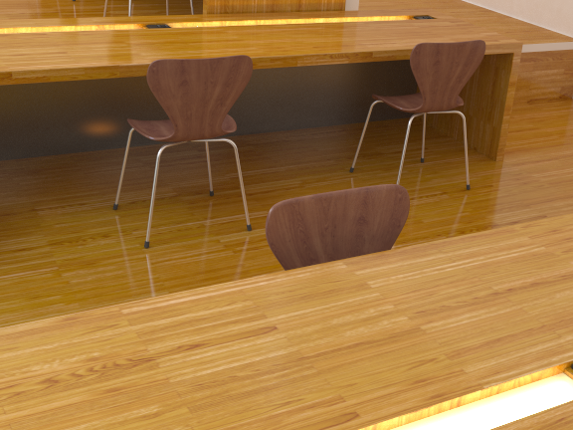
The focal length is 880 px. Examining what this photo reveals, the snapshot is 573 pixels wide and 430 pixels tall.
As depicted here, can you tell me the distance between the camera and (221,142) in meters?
4.33

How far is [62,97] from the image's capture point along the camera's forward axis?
396 centimetres

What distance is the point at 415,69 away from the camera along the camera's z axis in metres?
3.59

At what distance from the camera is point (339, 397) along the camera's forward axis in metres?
1.48

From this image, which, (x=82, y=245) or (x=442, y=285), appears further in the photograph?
(x=82, y=245)

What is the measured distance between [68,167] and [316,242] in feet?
7.00

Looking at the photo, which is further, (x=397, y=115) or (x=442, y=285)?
(x=397, y=115)

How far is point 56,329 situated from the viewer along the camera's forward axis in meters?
1.62

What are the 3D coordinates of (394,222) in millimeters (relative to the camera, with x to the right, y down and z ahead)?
(264, 18, 2142)

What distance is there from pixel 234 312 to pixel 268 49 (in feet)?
6.88

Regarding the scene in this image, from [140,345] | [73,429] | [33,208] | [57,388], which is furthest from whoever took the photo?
[33,208]

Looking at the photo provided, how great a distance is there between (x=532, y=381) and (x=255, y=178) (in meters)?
2.48

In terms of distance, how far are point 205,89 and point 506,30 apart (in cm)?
299

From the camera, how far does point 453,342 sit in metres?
1.65

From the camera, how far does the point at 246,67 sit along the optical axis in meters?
3.17

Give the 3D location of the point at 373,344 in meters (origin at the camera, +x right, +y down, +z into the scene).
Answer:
(0.16, 0.24, 1.63)

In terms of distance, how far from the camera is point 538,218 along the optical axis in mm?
3728

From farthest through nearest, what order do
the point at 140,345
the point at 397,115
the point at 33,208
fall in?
the point at 397,115, the point at 33,208, the point at 140,345

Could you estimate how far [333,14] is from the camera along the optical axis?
14.3 feet

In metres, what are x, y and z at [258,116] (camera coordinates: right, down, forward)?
(-0.14, -0.49, 4.45)

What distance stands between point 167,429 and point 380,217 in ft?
2.97

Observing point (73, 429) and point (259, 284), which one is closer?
point (73, 429)

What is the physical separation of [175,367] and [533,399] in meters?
0.63
